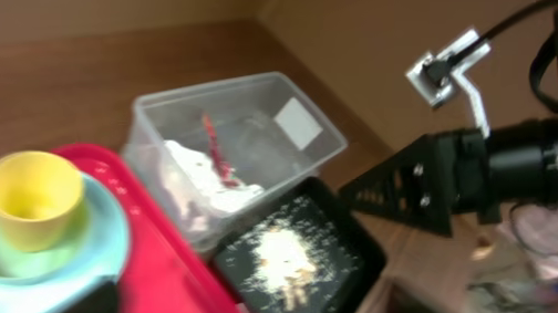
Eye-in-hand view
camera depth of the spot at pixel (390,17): 31.3 inches.
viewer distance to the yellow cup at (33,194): 13.0 inches.
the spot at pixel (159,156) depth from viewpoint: 16.2 inches.
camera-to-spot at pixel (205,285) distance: 16.4 inches.
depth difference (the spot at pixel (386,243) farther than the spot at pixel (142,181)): 7.6 inches.
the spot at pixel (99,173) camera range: 17.4 inches.
